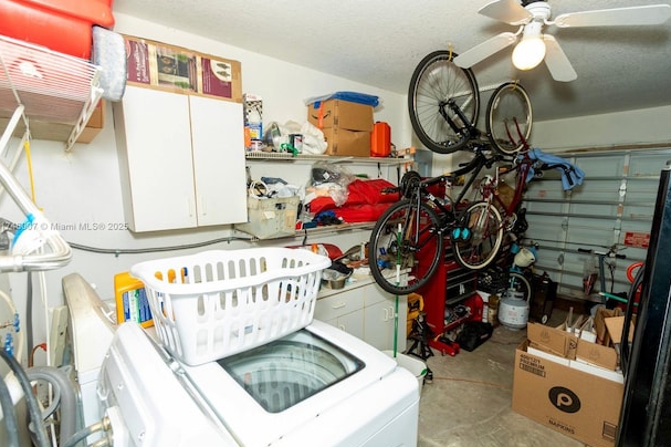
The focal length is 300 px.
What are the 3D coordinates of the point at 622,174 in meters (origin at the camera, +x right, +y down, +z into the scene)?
(3.65, -0.62, 3.79)

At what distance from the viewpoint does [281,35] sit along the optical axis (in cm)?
199

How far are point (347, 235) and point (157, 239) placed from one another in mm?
1598

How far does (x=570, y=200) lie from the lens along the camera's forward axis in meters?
4.22

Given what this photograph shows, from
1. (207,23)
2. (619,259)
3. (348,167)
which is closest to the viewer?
(207,23)

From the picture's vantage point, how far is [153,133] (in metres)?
1.67

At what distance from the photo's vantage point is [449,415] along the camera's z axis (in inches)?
84.2

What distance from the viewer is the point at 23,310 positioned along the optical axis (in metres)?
1.54

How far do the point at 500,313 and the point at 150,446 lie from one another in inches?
148

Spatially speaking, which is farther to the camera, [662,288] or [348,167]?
[348,167]

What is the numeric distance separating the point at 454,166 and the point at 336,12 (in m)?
2.67

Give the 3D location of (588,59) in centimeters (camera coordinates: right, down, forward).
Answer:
(188, -122, 223)

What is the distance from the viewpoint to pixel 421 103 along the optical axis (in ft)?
8.92

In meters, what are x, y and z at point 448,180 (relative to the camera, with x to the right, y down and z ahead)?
(1.01, -0.38, 2.71)

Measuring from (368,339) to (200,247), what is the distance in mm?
1543

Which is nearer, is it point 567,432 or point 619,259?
point 567,432

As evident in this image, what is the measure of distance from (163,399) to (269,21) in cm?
196

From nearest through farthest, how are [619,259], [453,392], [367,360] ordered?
[367,360] < [453,392] < [619,259]

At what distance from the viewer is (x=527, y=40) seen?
1.55 metres

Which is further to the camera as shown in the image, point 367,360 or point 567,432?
point 567,432

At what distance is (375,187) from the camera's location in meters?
2.62

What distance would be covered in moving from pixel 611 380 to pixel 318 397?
207cm

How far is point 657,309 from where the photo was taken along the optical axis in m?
1.20
